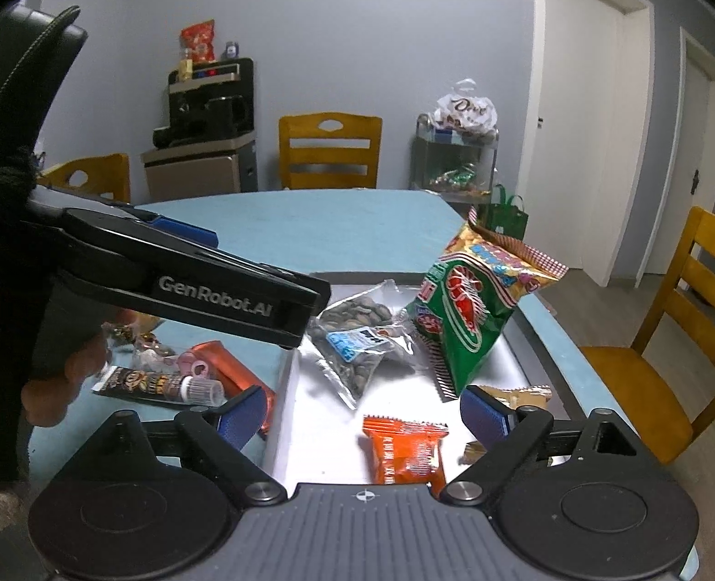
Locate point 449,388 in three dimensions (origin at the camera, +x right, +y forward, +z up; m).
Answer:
(0.068, 0.241, -0.072)

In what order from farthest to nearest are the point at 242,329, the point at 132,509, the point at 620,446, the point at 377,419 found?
the point at 377,419, the point at 242,329, the point at 620,446, the point at 132,509

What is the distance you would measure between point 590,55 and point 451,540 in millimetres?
2260

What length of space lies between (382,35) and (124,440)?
1.623 m

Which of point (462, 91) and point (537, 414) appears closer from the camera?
point (537, 414)

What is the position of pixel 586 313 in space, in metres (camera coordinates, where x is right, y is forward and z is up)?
(1.314, 1.651, -0.118)

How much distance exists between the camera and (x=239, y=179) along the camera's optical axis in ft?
4.008

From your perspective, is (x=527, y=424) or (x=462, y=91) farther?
(x=462, y=91)

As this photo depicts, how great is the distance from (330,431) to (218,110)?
1.405 m

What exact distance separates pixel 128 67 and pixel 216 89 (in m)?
0.597

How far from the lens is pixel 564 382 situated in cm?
19.9

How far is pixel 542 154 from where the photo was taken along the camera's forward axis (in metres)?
1.578

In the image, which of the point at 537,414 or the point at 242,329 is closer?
the point at 537,414

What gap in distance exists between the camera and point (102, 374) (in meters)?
0.239

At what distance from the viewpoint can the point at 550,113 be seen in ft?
4.757

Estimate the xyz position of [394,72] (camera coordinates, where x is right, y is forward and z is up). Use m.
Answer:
(0.156, 1.287, 0.970)

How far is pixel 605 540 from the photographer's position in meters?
0.032

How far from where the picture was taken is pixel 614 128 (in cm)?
151.8

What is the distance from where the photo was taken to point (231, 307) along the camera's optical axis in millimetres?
106

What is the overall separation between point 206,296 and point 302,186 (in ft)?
4.523

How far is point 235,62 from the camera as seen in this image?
116.5cm

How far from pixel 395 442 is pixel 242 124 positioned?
1476mm

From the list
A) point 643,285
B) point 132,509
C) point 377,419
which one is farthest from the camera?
point 643,285
